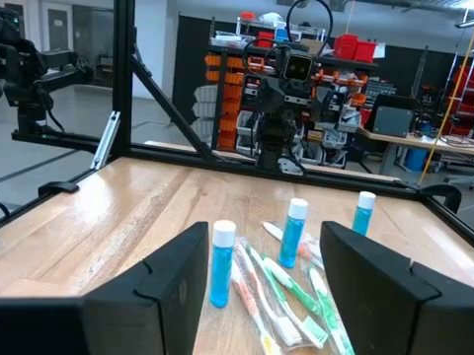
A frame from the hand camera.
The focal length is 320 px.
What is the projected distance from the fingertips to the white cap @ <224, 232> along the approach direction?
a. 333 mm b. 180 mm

b. 180 mm

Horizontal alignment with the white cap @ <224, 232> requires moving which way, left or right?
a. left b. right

a. left

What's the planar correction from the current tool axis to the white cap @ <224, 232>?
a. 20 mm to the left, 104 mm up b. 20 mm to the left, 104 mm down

b. 20 mm to the left, 104 mm down

